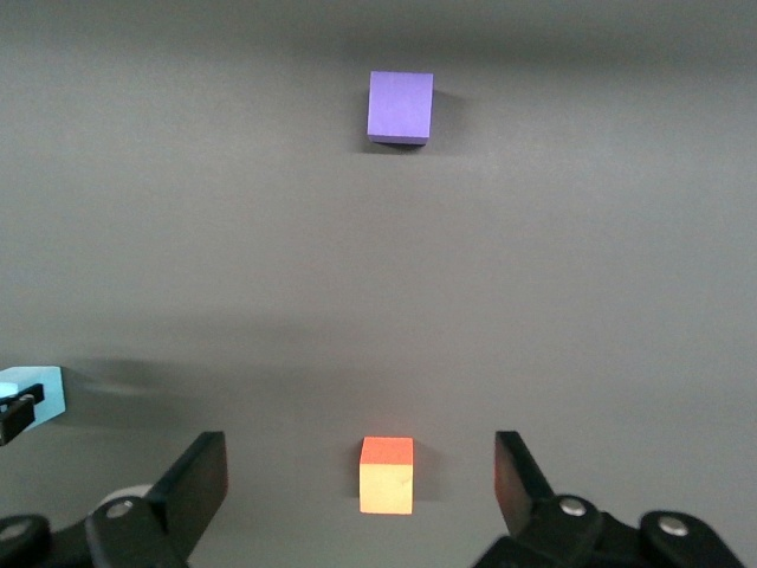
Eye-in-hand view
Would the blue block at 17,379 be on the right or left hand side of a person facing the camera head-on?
Right
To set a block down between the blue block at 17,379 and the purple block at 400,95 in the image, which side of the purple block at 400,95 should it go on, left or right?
Left
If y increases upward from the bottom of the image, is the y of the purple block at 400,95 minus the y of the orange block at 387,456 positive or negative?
Positive
